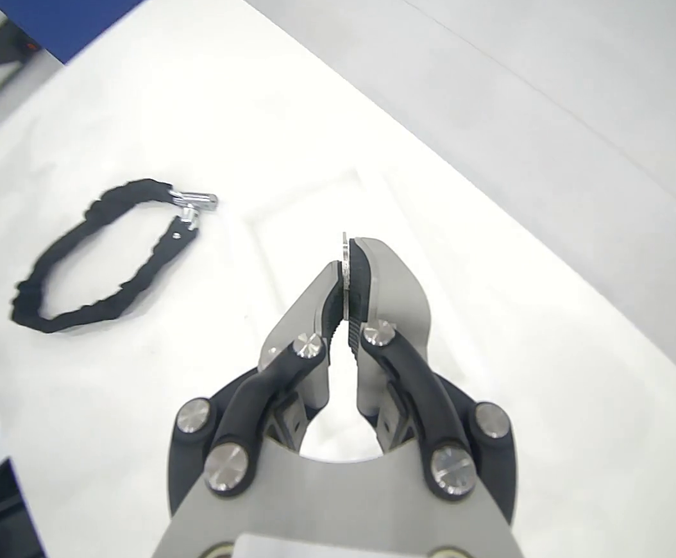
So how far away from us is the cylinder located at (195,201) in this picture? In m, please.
About 0.335 m
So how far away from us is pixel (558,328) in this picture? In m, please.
About 0.249 m
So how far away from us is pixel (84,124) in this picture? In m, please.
About 0.428 m
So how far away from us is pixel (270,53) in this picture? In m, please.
About 0.370 m
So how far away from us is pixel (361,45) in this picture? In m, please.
About 1.158 m
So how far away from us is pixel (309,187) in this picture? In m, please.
About 0.321 m
